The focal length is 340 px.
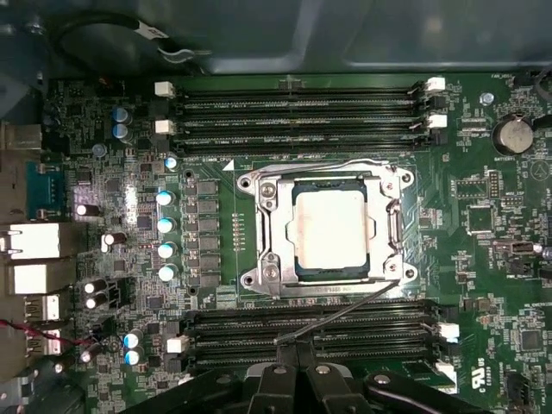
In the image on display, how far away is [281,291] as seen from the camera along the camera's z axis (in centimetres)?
19.8

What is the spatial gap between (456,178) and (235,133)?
13.5 centimetres

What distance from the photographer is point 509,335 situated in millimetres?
206

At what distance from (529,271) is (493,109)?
9.9 cm

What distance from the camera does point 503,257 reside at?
0.676 ft

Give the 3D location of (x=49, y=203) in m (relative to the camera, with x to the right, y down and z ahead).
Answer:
(-0.124, -0.005, 0.186)

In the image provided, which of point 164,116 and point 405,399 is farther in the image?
point 164,116

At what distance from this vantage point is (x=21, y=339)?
172 millimetres

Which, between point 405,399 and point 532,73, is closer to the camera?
point 405,399

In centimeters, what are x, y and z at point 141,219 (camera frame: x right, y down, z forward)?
(-7.7, 0.4, 19.5)

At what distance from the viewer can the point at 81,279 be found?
0.193 metres

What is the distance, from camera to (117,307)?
184 millimetres

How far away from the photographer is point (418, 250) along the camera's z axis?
0.203 meters

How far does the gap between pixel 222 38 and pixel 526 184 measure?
19.7cm

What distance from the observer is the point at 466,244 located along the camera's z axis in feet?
0.673

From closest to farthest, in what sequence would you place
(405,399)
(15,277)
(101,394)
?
(405,399), (15,277), (101,394)

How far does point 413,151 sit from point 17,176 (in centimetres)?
21.8

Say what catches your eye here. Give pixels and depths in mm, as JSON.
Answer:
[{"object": "motherboard", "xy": [104, 113], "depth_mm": 195}, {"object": "cpu", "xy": [332, 228], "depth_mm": 193}, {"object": "metal-framed socket", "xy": [260, 234], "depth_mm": 195}, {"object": "memory slot banks", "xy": [293, 107], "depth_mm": 197}]
